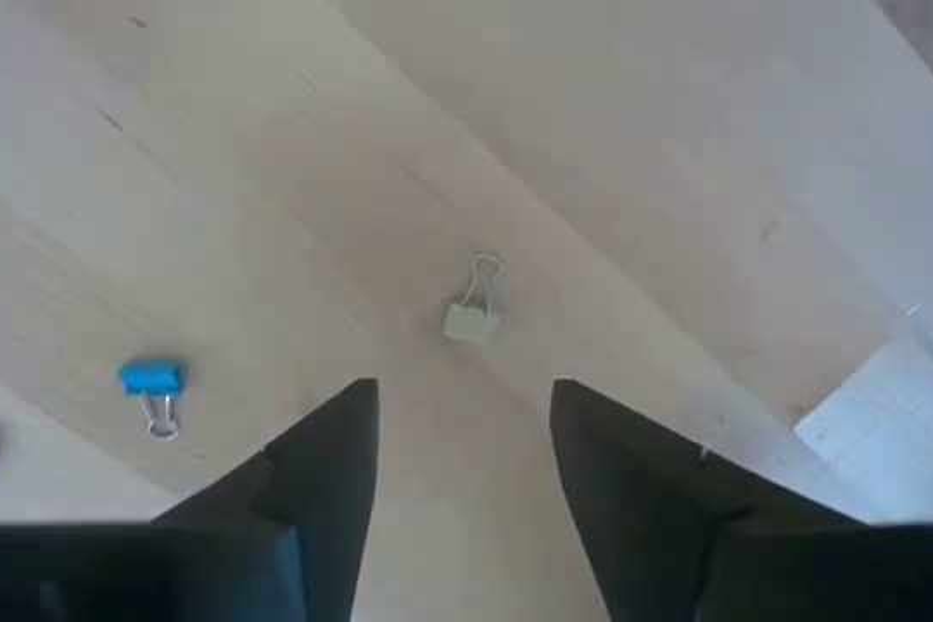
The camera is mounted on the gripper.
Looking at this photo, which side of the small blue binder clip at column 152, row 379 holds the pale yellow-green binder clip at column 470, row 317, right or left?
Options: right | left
right
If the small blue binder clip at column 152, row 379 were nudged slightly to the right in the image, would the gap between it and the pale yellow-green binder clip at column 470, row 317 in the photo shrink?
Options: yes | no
yes
